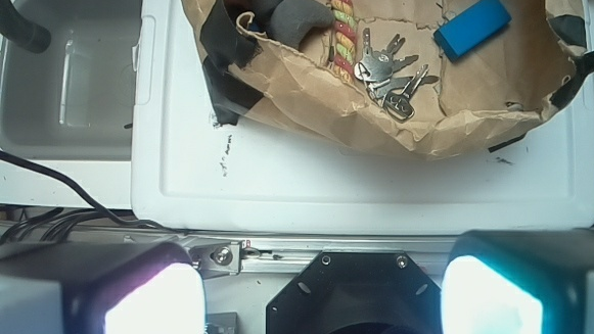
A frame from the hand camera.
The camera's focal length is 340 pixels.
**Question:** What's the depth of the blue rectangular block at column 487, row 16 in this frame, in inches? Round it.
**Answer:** 11 inches.

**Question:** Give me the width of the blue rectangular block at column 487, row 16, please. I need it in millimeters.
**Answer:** 29 millimeters.

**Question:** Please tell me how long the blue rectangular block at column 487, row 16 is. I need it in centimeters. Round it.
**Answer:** 6 centimeters.

